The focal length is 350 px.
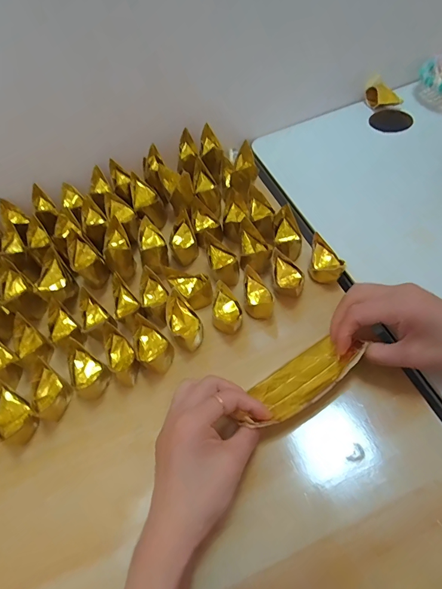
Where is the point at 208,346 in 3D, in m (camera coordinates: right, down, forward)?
(-0.014, 0.055, 0.372)

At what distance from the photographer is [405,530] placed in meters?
0.258

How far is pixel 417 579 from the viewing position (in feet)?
0.792

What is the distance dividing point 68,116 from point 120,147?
0.082 meters

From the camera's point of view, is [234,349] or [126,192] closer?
[234,349]

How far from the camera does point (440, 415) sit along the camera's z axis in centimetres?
29.7

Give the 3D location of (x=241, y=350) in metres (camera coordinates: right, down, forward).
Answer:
(0.021, 0.059, 0.374)

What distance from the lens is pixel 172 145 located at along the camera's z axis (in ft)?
1.706

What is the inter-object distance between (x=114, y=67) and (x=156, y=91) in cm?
6.3

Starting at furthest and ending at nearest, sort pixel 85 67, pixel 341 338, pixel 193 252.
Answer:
pixel 85 67
pixel 193 252
pixel 341 338

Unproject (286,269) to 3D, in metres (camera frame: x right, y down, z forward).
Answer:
(0.071, -0.027, 0.382)

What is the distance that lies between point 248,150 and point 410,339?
0.304 metres

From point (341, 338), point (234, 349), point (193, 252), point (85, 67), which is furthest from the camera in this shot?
point (85, 67)

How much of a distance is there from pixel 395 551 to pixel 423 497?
44mm

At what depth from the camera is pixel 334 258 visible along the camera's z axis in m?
0.383

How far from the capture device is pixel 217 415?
25.8 centimetres

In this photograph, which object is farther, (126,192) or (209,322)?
(126,192)

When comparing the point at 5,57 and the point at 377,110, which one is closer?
the point at 5,57

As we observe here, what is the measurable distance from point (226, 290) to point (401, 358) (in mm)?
175

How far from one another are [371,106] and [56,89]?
46.4 centimetres

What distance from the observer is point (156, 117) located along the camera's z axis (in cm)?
50.6

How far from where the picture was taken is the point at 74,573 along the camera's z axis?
280mm

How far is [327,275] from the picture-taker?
0.371 metres
